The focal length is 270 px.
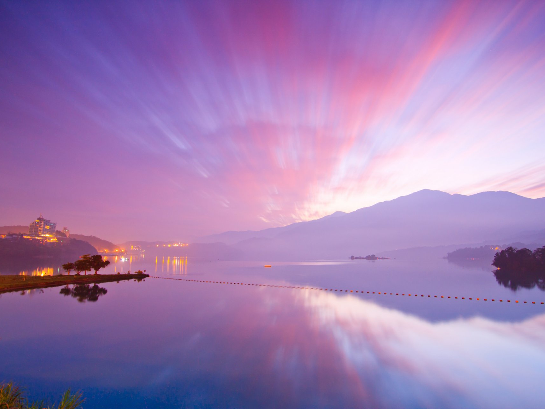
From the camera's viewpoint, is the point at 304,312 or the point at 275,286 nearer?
the point at 304,312

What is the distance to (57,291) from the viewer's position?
43.6 meters

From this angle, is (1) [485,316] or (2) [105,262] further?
(2) [105,262]

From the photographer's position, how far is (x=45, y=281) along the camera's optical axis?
49.3 meters

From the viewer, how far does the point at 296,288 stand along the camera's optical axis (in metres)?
56.1

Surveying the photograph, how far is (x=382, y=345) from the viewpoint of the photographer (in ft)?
73.2

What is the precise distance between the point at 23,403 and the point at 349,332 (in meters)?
22.9

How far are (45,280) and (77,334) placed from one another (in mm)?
35896

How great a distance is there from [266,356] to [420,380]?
9.87 metres

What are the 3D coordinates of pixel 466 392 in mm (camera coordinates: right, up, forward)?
(10852, -10490, 14839)

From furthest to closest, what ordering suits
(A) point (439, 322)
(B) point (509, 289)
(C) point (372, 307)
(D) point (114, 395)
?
(B) point (509, 289) > (C) point (372, 307) > (A) point (439, 322) > (D) point (114, 395)

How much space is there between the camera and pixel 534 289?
53.1 meters

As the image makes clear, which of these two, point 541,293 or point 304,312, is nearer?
point 304,312

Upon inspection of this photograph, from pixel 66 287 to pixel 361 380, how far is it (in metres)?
53.0

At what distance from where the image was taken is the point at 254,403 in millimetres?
13374

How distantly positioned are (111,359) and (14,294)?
108ft

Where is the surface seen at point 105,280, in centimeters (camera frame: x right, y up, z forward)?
(-3481, -1602, 5808)

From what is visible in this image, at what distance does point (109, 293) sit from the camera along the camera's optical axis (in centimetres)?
4508

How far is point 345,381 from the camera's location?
620 inches

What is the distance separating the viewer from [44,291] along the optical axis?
4324 centimetres

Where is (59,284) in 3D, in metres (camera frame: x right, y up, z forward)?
(-37.80, -14.36, 49.63)

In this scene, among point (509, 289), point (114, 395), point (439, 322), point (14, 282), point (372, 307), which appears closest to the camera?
point (114, 395)

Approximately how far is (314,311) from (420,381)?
19.0 meters
